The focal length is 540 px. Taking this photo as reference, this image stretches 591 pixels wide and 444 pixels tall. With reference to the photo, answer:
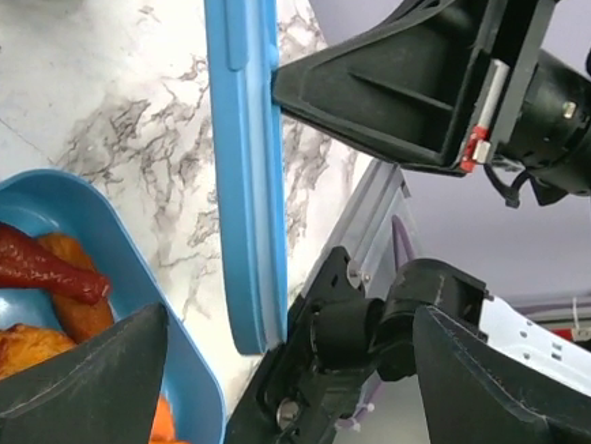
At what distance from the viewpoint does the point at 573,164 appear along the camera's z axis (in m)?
0.272

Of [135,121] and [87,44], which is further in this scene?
[135,121]

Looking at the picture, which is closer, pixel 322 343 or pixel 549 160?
pixel 549 160

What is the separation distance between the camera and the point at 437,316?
0.131m

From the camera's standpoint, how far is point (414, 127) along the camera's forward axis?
239 millimetres

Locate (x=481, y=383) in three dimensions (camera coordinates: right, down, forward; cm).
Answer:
(3.2, 2.8, 8.9)

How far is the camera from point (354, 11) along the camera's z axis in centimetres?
60.3

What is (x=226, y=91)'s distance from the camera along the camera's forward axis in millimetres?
127

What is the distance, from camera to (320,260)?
524mm

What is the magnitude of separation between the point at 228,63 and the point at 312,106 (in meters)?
0.097

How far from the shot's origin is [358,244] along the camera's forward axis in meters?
0.594

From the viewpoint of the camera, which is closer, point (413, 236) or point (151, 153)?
point (151, 153)

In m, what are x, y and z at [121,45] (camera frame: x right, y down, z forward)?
(-0.113, -0.114, 0.356)

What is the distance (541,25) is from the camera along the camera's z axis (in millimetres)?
225

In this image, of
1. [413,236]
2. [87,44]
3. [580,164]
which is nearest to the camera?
[580,164]

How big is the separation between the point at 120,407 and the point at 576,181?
10.43 inches

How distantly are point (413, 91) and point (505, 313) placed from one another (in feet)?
0.826

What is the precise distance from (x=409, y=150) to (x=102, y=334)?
157 mm

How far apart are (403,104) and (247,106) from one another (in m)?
0.124

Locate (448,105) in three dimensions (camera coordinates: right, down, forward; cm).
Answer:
(6.6, -5.0, 23.1)

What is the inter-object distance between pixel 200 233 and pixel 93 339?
275mm

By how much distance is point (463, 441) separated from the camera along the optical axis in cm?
9.9

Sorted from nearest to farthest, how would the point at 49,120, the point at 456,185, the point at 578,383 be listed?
1. the point at 49,120
2. the point at 578,383
3. the point at 456,185
